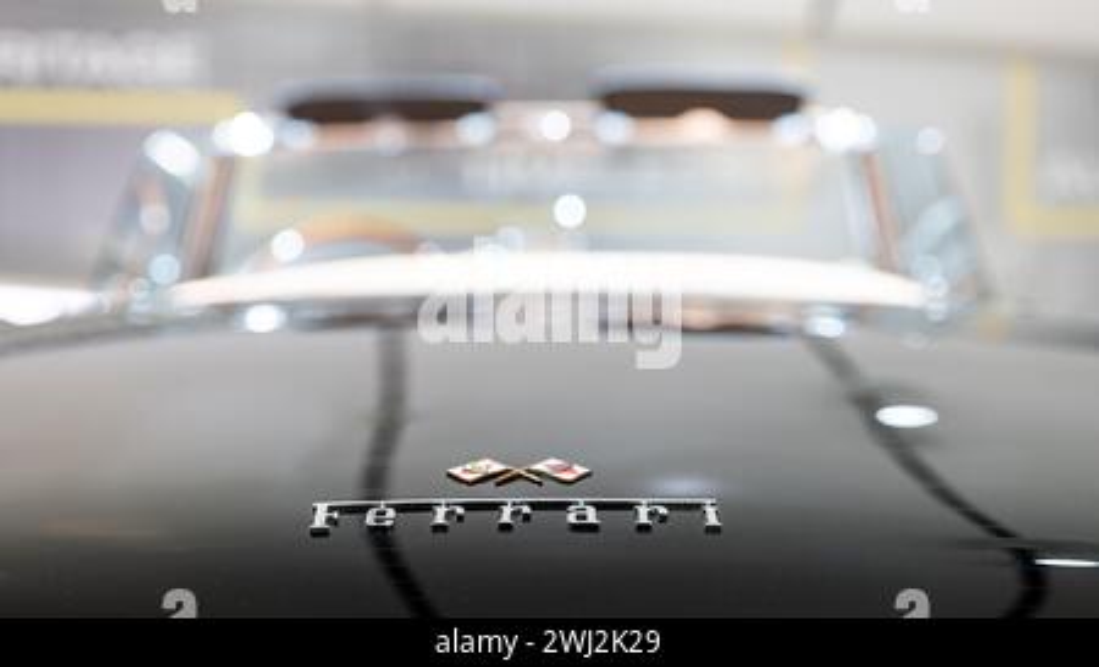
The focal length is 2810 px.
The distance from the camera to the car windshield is 4.44 m.
